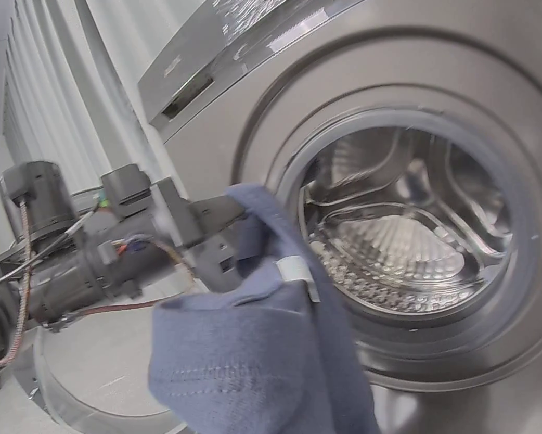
### Which of pixel (278, 111) and pixel (107, 110) is the camera farther from?
pixel (107, 110)

### Out of pixel (449, 89) and pixel (189, 38), which is closer in?
pixel (449, 89)

### Depth difference? pixel (48, 99) vs. pixel (378, 356).
~103.3 centimeters

### Can you tell how far pixel (417, 405) is from the camera?
~33.7 centimeters

